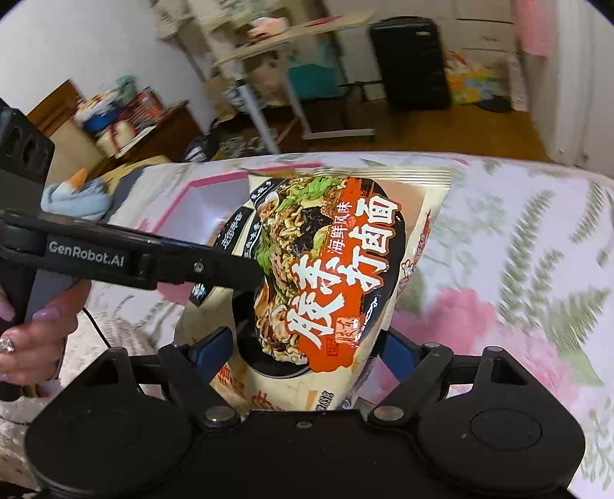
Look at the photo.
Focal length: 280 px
For this image, determine the depth of the surface at (445, 150).
1.094 m.
Tell me the distance between the camera and the surface at (120, 102).
1.092 m.
What is the depth value of the surface at (339, 181)?
0.145 m.
depth from camera for the surface at (406, 391)
0.065 m.
Less than 0.02 m from the camera: is that where the surface at (202, 476) is?
No.
Quick one: depth of the surface at (512, 128)?
1.027 m.
What's the distance from my viewpoint to the surface at (191, 101)?
1.584 m.
